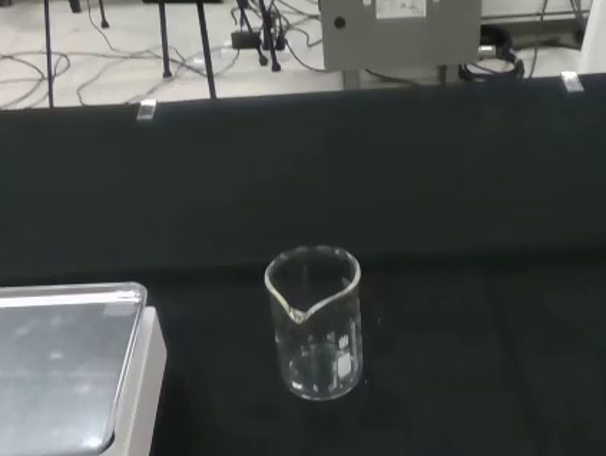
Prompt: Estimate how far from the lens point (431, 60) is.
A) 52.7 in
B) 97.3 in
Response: B

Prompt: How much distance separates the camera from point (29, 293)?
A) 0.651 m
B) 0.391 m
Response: A

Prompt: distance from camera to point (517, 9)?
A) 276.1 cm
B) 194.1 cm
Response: A

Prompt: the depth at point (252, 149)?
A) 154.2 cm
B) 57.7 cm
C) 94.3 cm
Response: C

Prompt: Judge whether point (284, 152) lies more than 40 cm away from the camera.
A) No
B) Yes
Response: B

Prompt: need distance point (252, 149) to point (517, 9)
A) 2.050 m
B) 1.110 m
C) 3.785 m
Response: A

